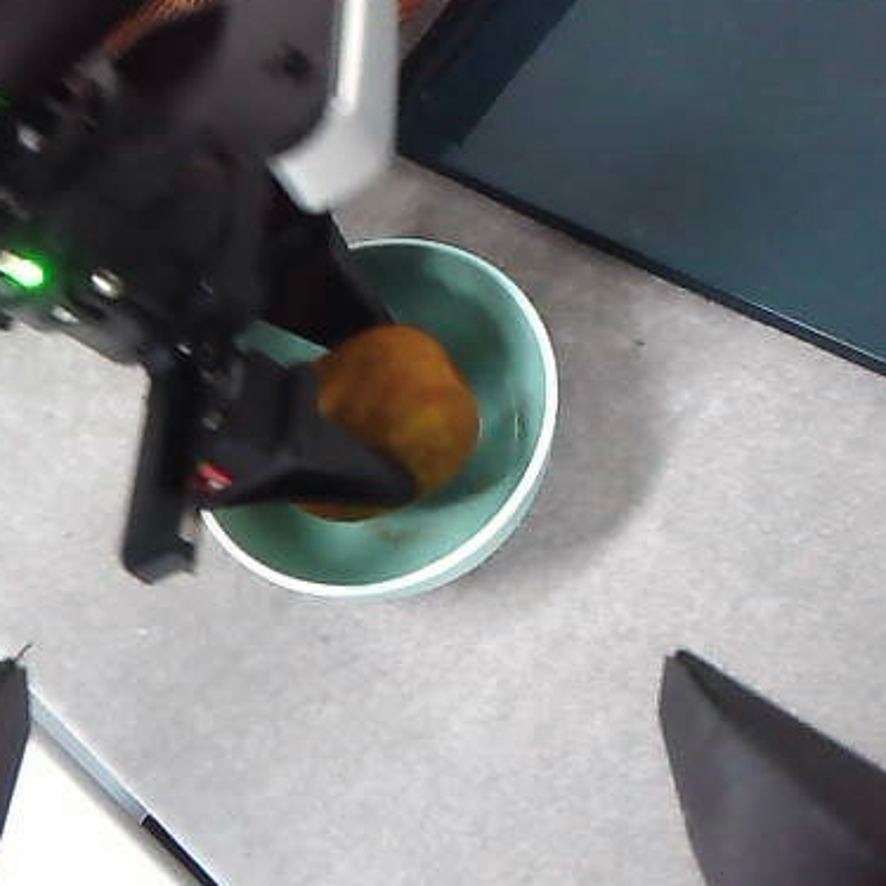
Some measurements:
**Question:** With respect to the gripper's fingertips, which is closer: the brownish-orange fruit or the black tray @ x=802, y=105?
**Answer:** the brownish-orange fruit

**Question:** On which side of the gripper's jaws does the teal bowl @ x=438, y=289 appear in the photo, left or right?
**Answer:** right

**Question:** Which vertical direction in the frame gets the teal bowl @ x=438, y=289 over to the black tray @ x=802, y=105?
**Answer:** up

